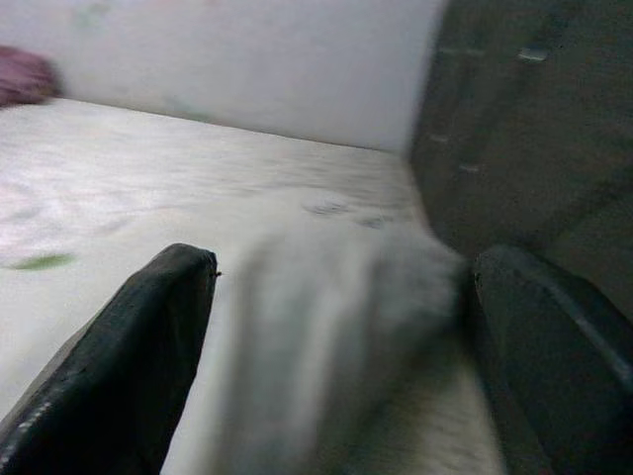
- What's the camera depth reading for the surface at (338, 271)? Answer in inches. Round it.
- 14 inches
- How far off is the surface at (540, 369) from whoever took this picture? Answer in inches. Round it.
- 3 inches
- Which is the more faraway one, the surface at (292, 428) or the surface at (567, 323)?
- The surface at (292, 428)
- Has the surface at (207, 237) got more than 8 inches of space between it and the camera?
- Yes
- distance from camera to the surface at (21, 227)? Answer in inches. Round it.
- 25 inches
